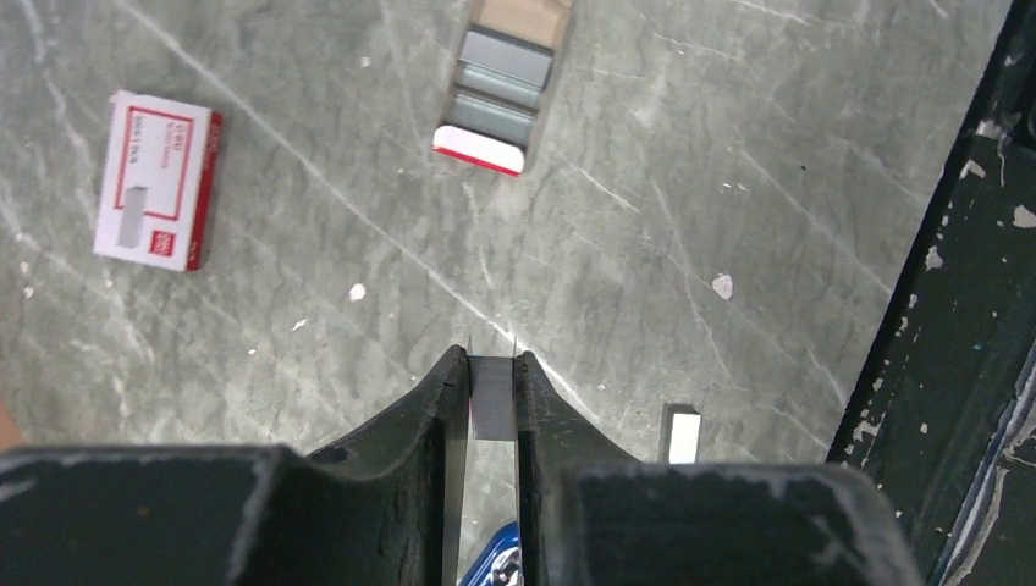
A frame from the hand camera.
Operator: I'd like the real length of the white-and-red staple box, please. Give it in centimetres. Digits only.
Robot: 6.8
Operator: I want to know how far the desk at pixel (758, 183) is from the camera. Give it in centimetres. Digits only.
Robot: 22.6
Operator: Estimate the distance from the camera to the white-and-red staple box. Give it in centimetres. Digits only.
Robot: 21.6
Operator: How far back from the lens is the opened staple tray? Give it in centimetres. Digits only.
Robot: 21.6
